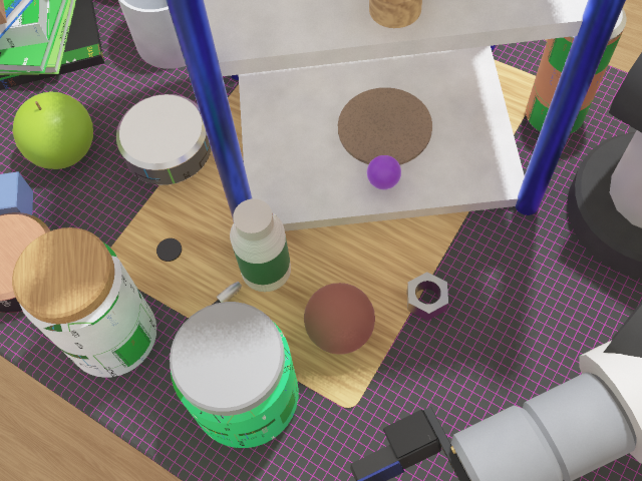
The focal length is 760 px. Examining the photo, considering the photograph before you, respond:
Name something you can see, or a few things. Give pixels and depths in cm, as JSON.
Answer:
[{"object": "ball", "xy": [339, 318], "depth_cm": 58.1}, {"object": "coaster", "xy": [384, 125], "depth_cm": 70.6}, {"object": "jar", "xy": [235, 374], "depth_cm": 51.4}]

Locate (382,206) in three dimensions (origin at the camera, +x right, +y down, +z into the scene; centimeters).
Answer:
(5.4, -2.9, 67.2)

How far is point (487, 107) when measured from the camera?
28.16 inches

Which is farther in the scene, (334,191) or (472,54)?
(472,54)

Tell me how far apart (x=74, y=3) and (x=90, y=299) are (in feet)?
1.397

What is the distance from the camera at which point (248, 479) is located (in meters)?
0.584

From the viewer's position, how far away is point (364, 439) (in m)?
0.595

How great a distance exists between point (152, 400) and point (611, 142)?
44.5cm

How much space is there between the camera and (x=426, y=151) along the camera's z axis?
696mm

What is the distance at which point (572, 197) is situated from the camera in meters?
0.660

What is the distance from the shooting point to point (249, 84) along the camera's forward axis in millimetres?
741

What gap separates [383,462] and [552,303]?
22.9 cm

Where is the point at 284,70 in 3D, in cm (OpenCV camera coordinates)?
(-3.6, -16.7, 74.7)

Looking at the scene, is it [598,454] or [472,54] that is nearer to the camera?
[598,454]

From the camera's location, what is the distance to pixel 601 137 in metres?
0.712

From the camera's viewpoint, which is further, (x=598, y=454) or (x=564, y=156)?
(x=564, y=156)

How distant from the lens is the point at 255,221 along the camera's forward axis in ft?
1.893

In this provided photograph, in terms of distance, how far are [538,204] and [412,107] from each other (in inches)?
5.77
